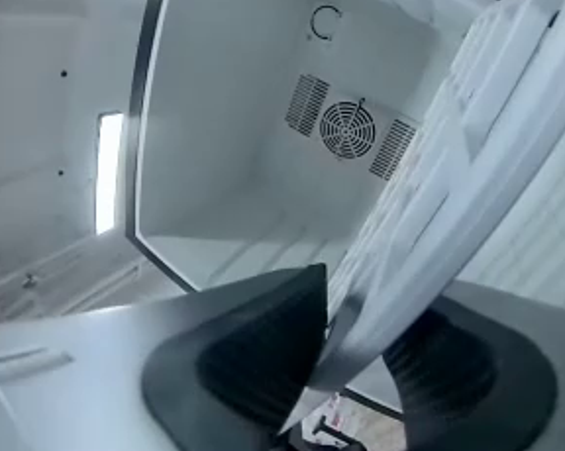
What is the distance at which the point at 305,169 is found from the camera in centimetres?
44.0

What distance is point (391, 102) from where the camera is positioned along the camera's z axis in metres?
0.326

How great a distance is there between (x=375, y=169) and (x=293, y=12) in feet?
0.767

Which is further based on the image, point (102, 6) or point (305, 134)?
point (102, 6)

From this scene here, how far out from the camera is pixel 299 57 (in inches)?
13.86

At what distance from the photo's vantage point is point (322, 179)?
0.433 metres

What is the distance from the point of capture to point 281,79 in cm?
37.4

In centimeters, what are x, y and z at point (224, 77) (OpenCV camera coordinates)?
(-6.9, -15.6, 30.0)

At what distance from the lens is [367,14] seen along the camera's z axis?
0.280 meters

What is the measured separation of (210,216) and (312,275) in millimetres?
344

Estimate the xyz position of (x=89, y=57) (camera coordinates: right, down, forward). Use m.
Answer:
(-1.613, -1.182, 1.996)

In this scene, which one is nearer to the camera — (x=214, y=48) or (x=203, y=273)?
(x=214, y=48)

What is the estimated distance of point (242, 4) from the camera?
23.8cm

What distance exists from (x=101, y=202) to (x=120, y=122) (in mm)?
792

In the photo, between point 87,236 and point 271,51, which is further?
point 87,236

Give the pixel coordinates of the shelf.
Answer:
(507, 106)

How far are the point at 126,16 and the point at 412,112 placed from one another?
8.702ft

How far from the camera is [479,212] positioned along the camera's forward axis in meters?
0.051
